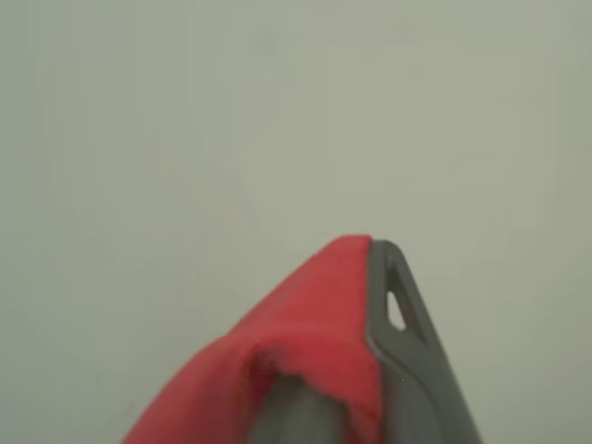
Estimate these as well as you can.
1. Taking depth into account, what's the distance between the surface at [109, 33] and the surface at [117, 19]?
11 millimetres
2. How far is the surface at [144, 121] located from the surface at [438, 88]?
229 millimetres
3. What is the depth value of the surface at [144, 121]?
441 millimetres
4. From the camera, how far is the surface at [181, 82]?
434 millimetres
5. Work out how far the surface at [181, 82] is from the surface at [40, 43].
96 millimetres
